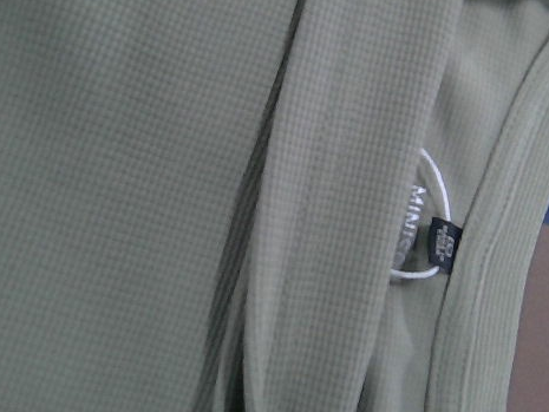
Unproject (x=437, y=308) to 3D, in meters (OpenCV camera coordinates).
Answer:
(0.050, 0.031, 0.165)

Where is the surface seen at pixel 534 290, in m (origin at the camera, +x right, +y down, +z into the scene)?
(0.082, 0.027, 0.172)

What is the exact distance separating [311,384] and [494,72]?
0.111 m

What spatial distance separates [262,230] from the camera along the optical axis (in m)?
0.147

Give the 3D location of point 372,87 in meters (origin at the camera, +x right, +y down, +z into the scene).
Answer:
(0.029, -0.035, 0.161)

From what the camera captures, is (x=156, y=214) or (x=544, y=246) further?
(x=544, y=246)

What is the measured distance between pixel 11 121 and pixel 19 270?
0.127ft

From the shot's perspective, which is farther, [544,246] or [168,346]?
[544,246]

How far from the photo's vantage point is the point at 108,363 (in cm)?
14.3

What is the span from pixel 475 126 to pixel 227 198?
0.081 m

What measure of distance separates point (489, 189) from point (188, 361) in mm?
103

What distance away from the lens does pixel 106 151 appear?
146mm

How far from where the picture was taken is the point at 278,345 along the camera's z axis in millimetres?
150

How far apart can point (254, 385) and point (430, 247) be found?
65 mm

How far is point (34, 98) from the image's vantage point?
0.143 m

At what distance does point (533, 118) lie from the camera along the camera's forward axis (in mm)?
174

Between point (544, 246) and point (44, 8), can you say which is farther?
point (544, 246)

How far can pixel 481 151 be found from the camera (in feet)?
0.558

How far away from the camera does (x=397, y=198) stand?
15.5cm

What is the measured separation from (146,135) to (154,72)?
0.056 feet

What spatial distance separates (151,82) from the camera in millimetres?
149
